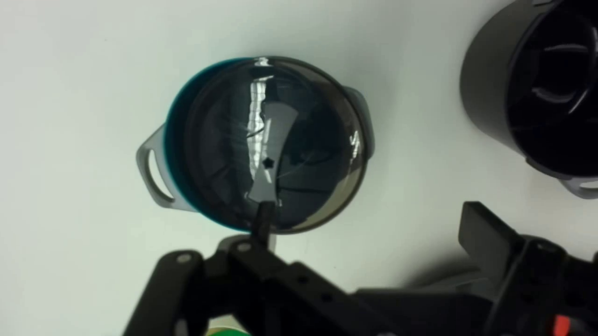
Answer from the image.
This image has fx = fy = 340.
Input: Who's closer to the camera, the surface at x=432, y=17 or the teal-blue pot near x=180, y=154? If something is missing from the image, reply "None".
Output: Looks like the teal-blue pot near x=180, y=154.
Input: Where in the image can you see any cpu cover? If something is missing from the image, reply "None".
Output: None
Input: At which pixel can you see a grey handle, and how far away, in meters? If something is missing from the image, reply "None".
Output: x=275, y=140, 0.20 metres
Input: What's the depth of the surface at x=39, y=224 in this frame, in meters? Roughly is fine.
Output: 0.33 metres or so.
Input: Nearer to camera: the surface at x=247, y=59, or the surface at x=522, y=289?
Output: It looks like the surface at x=522, y=289 is nearer.
